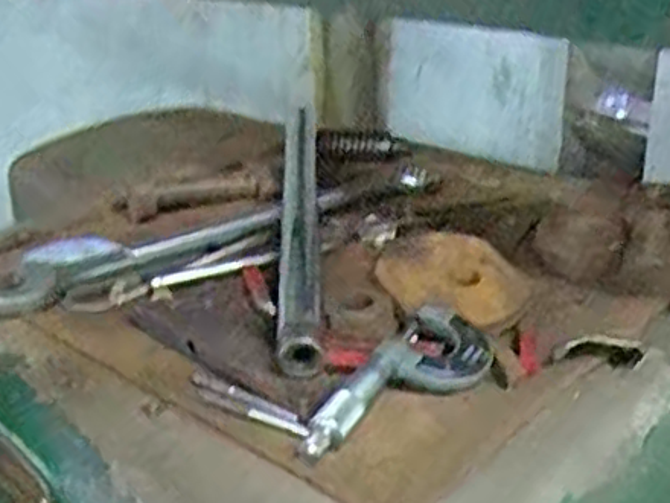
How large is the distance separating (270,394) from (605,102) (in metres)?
1.401

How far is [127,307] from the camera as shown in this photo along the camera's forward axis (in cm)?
56.6

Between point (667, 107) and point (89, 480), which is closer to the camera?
point (89, 480)

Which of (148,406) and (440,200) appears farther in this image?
(440,200)

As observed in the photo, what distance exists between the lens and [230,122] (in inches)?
42.07

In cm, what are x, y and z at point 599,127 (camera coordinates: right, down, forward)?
(50.1, -23.6, 171.2)

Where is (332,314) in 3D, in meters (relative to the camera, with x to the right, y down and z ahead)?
(-0.001, 0.036, 0.502)

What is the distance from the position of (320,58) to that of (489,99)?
50.2 centimetres

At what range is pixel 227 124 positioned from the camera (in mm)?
1069

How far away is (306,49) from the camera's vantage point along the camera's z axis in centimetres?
217.8

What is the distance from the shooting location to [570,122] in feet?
5.726

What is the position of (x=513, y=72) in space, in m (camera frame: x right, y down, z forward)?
(0.375, -0.376, 1.886)

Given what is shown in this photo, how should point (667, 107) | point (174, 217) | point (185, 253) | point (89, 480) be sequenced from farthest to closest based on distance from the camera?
point (667, 107) > point (174, 217) > point (185, 253) > point (89, 480)

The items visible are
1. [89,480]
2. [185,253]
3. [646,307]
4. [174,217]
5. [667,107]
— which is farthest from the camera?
[667,107]

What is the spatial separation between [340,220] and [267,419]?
23.1cm

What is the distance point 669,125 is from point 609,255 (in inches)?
47.37

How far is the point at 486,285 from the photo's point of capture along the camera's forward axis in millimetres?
535

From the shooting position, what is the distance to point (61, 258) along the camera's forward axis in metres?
0.595

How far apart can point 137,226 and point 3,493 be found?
25.6cm

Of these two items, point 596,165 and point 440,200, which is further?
point 596,165

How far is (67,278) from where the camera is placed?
0.570 metres

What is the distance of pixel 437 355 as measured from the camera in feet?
1.559

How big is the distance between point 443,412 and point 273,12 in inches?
67.90
